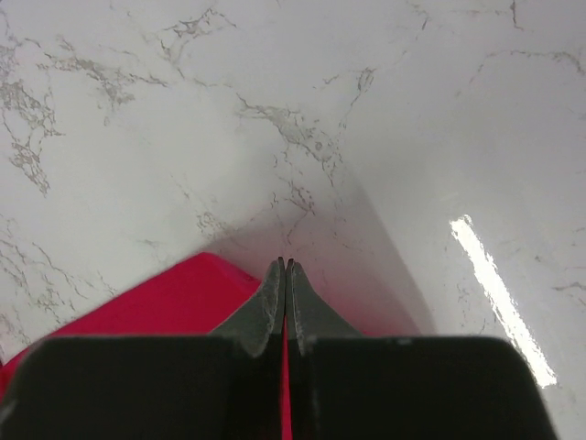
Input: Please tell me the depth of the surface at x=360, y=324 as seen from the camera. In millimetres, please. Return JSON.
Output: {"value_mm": 213}
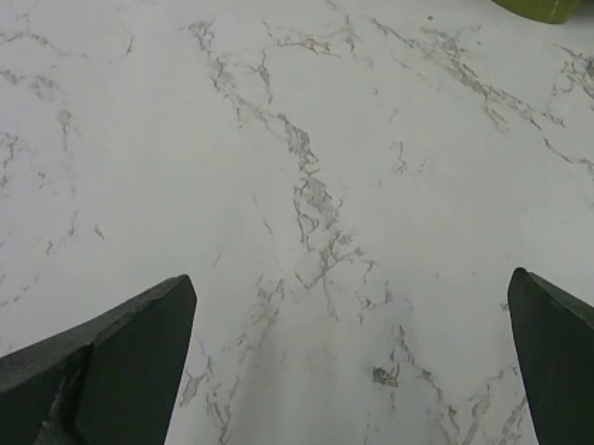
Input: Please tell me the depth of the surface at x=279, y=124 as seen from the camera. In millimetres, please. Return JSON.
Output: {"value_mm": 272}
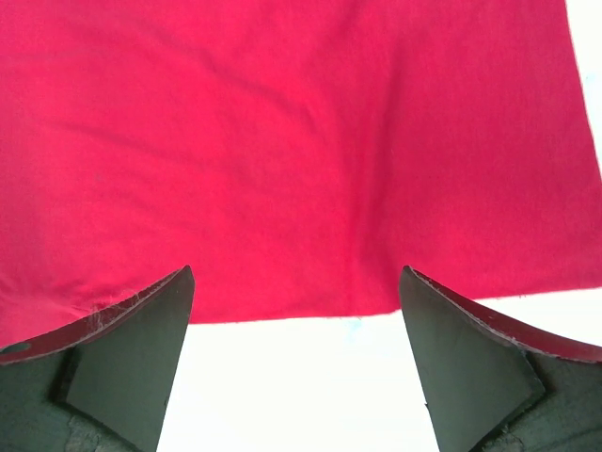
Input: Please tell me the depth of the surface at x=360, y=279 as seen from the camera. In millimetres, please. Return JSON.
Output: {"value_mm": 256}
